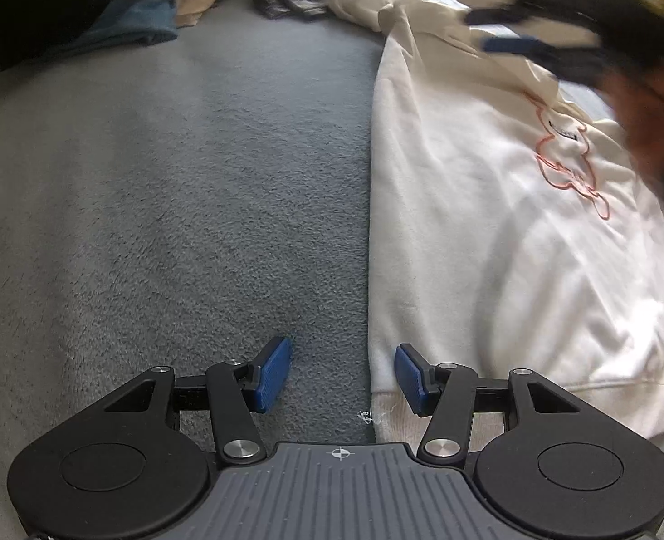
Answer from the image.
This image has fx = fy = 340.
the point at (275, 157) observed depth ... 197 mm
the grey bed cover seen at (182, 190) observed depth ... 170 mm
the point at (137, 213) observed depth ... 157 mm
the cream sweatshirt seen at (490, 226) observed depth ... 215 mm
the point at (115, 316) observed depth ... 133 mm
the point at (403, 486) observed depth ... 53 mm
